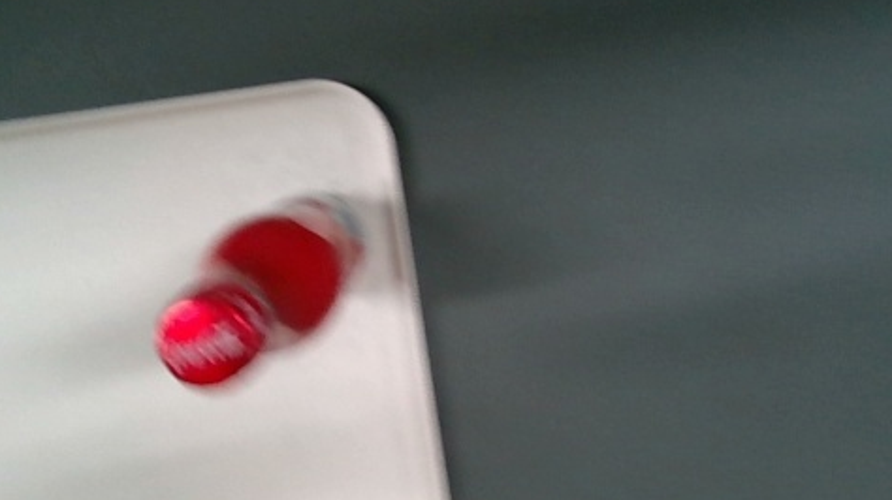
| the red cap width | 36 millimetres |
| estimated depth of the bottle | 253 millimetres |
